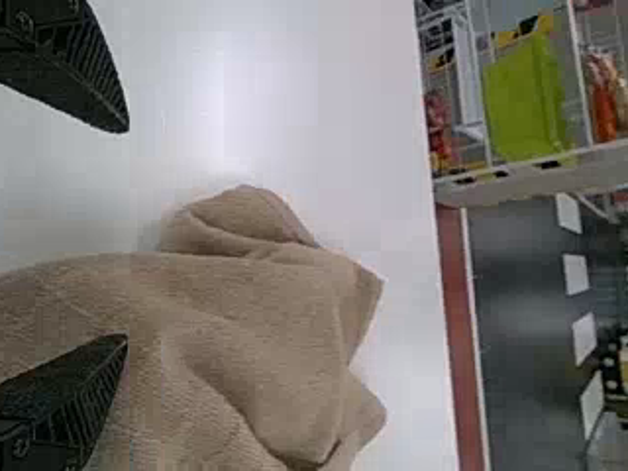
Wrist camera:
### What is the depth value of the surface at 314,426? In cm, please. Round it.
25 cm.

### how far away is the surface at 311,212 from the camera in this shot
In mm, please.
400 mm.

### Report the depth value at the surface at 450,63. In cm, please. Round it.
218 cm.

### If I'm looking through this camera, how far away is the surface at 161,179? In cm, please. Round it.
28 cm.

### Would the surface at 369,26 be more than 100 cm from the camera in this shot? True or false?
False.

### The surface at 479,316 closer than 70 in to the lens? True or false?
False.

